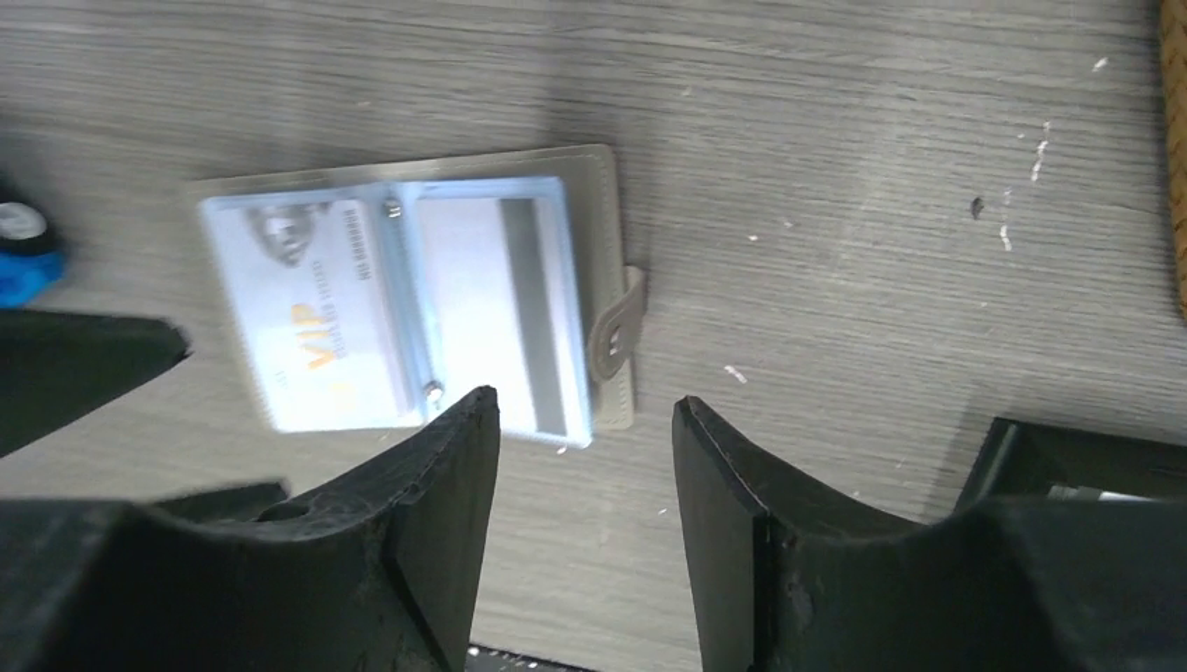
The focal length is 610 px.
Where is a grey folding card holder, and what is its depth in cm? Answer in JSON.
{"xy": [487, 230], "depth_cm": 20.0}
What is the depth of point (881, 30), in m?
0.173
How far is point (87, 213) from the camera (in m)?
0.236
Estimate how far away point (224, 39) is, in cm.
20.1
